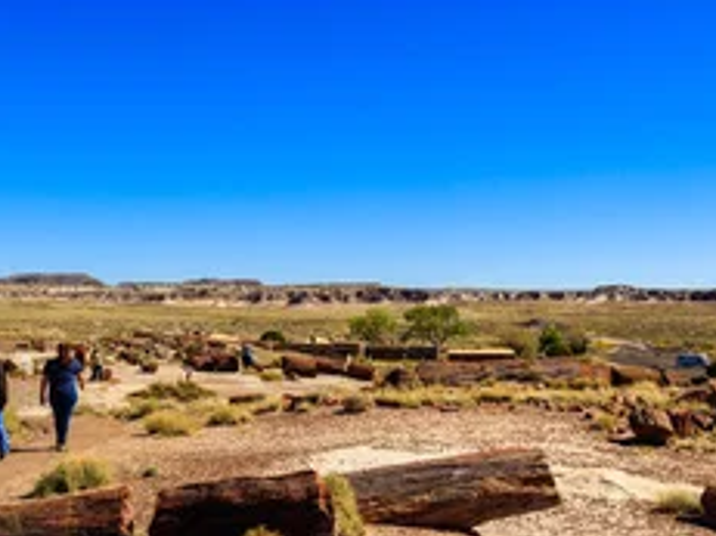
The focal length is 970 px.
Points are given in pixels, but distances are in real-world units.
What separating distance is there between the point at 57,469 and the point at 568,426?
40.4 ft

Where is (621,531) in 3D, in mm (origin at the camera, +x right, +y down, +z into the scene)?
(3661, 3673, 13281)

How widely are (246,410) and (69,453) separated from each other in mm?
7097

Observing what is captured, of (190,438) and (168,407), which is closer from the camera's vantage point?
(190,438)

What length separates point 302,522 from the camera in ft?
36.6

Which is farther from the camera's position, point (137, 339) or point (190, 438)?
point (137, 339)

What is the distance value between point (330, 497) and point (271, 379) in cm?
2503

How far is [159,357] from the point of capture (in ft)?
153

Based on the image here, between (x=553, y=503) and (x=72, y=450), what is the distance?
35.1 feet

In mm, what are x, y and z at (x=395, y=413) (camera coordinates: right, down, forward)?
(973, 3757, 24705)

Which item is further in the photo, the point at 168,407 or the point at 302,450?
the point at 168,407

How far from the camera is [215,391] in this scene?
31.6m

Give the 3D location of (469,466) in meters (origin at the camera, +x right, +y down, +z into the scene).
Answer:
(1.53, 2.72, 13.14)

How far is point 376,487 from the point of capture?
13.0 metres

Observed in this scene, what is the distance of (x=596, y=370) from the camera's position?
33.8 meters

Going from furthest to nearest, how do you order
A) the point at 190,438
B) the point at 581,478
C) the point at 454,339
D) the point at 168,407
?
the point at 454,339
the point at 168,407
the point at 190,438
the point at 581,478

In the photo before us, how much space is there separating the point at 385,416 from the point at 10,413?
35.5ft

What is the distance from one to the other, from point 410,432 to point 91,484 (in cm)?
813

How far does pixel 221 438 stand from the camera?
21.4 m

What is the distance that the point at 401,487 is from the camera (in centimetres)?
1297

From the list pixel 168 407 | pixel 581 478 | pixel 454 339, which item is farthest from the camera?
pixel 454 339

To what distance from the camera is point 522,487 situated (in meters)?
13.0

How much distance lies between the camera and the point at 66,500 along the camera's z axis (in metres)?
11.0
